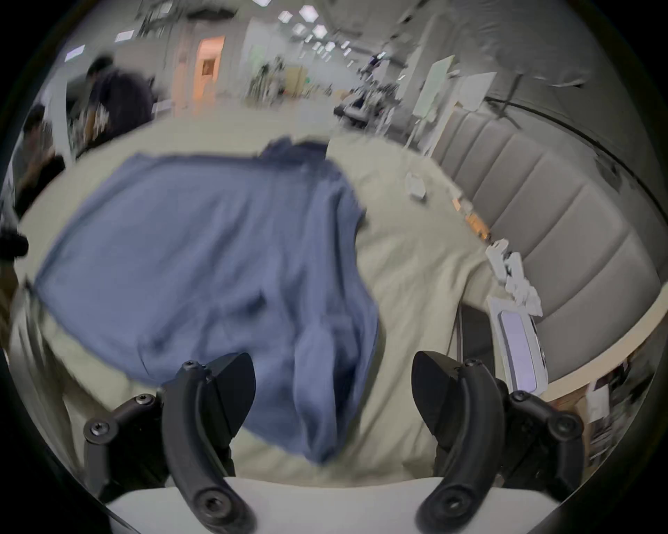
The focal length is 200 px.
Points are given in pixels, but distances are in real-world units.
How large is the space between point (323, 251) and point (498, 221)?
0.586 meters

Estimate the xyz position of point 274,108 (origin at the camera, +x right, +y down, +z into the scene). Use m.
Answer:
(-1.312, -3.475, 3.293)

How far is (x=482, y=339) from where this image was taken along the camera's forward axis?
9.51 inches

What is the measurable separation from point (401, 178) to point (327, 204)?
13.93 inches

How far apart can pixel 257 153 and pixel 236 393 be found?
0.534 metres

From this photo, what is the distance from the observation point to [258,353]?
176 millimetres

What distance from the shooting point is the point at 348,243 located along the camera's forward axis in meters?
0.294

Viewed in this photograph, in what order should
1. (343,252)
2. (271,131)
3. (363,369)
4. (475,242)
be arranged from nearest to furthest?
(363,369) → (343,252) → (475,242) → (271,131)

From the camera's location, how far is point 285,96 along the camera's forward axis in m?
4.333

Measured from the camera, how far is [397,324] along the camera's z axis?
235 millimetres

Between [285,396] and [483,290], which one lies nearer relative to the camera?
[285,396]

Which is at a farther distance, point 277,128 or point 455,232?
point 277,128

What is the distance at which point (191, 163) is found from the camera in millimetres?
356

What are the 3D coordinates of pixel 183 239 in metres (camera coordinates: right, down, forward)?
(-0.218, -0.041, 0.231)

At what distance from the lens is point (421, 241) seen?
0.359m

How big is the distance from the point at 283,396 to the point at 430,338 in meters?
0.192

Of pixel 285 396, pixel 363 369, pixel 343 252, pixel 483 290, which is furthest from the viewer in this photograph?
pixel 483 290

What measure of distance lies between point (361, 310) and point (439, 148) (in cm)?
107.7

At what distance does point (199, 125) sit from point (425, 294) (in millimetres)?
1009

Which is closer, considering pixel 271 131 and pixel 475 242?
pixel 475 242

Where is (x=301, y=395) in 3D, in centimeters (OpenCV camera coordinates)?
(-3.0, 11.5, 15.2)

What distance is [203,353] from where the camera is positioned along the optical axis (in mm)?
159

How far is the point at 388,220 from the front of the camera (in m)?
0.370
